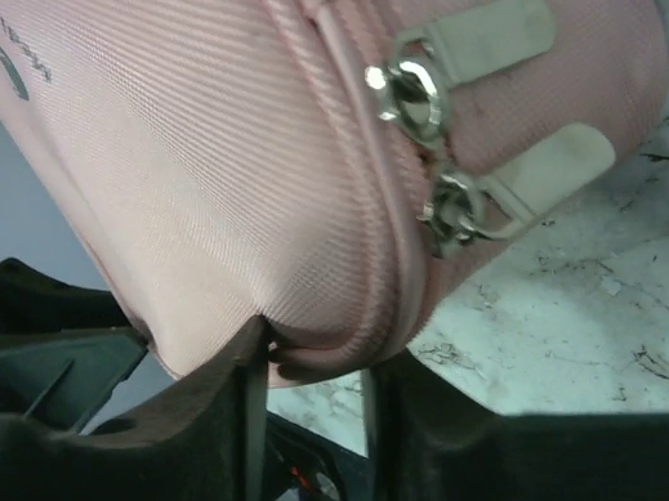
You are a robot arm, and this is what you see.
Find the distance between the spot at pixel (340,16) and the camera. (Unit: mm) Reply in plain English.
The distance from the camera to the spot at pixel (340,16) comes out to 70 millimeters.
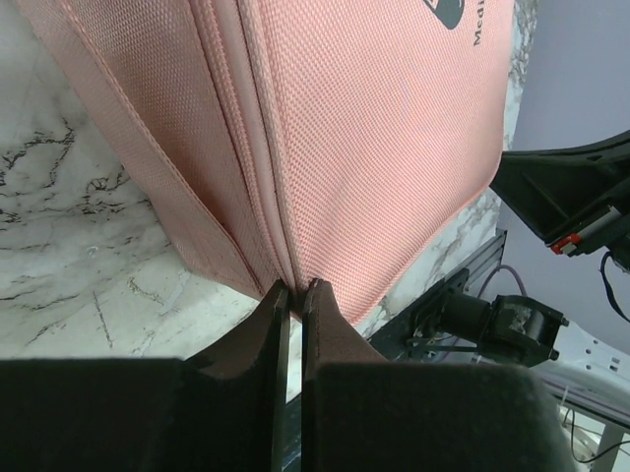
Find the distance between the spot at pixel (25,72) and the camera. (Unit: mm) Reply in plain English.
The distance from the camera to the spot at pixel (25,72) comes out to 135 millimeters.
